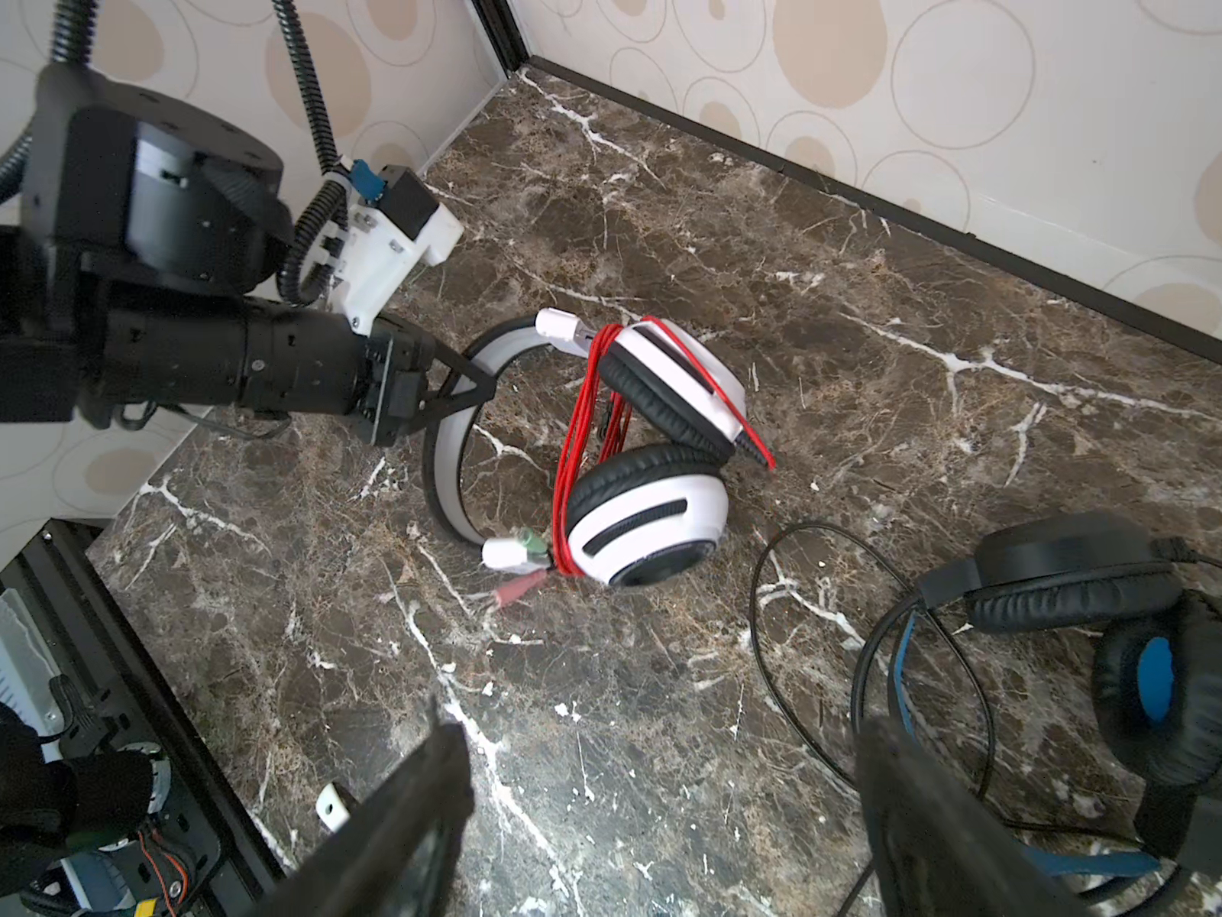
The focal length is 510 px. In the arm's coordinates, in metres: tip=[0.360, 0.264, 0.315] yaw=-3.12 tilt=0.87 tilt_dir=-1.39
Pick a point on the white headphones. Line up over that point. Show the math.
White headphones: at (644, 507)
Spot straight below the gripper: (741, 692)
Gap right in the image ≈ -0.036 m
Gap up in the image ≈ 0.086 m
Image right, in the arm's axes = (cos(yaw), sin(yaw)) = (cos(-3.12), sin(-3.12)) = (-1.000, -0.022)
Image up, in the arm's axes = (-sin(yaw), cos(yaw)) = (0.022, -1.000)
Move = gap right × image right + gap up × image up = -0.036 × (-1.000, -0.022) + 0.086 × (0.022, -1.000) = (0.038, -0.085) m
New position = tip + move = (0.360, 0.264) + (0.038, -0.085) = (0.398, 0.179) m
Distance to move = √(0.038² + (-0.085)²) = 0.093 m
Lined up already (within 0.02 m)? 0.093 ≥ 0.02, so no
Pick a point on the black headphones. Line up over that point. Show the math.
Black headphones: at (1199, 698)
Spot straight below the gripper: (741, 692)
Gap right in the image ≈ 0.221 m
Gap up in the image ≈ -0.002 m
Image right, in the arm's axes = (cos(yaw), sin(yaw)) = (cos(-3.12), sin(-3.12)) = (-1.000, -0.022)
Image up, in the arm's axes = (-sin(yaw), cos(yaw)) = (0.022, -1.000)
Move = gap right × image right + gap up × image up = 0.221 × (-1.000, -0.022) + (-0.002) × (0.022, -1.000) = (-0.221, -0.003) m
New position = tip + move = (0.360, 0.264) + (-0.221, -0.003) = (0.139, 0.261) m
Distance to move = √((-0.221)² + (-0.003)²) = 0.221 m
Lined up already (within 0.02 m)? 0.221 ≥ 0.02, so no
